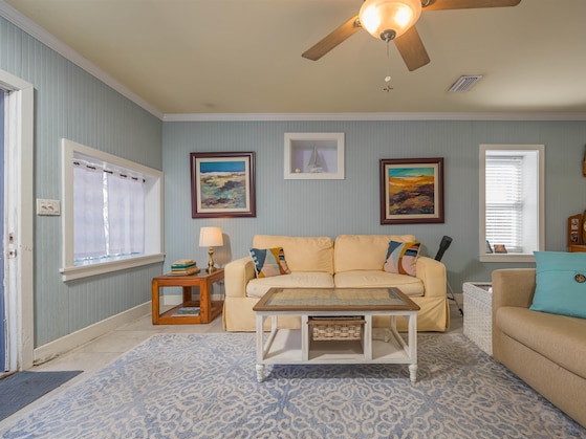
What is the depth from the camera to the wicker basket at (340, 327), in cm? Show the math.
Opposite edges: (308, 329), (364, 328)
Actual size parallel to the image plane ≈ 36.4 cm
Size in the image = √((364 - 308)² + (329 - 328)²) = 56 px
Focal length ≈ 260 px
Depth = focal length · actual size / size in the image = 260 · 36.4 / 56 = 169.0 cm
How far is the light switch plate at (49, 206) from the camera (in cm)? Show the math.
Opposite edges: (35, 207), (60, 207)
Actual size parallel to the image plane ≈ 18.8 cm
Size in the image = 60 - 35 = 25 px
Depth = focal length · actual size / size in the image = 260 · 18.8 / 25 = 195.5 cm
